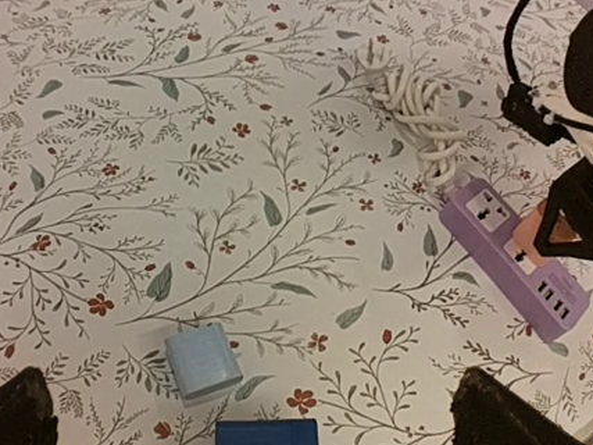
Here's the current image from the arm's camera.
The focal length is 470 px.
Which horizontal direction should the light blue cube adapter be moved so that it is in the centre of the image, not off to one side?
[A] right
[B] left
A
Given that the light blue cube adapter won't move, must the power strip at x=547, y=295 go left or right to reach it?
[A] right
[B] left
B
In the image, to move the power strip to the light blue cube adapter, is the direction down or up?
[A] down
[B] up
A
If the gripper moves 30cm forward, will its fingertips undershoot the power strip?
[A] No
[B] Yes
A
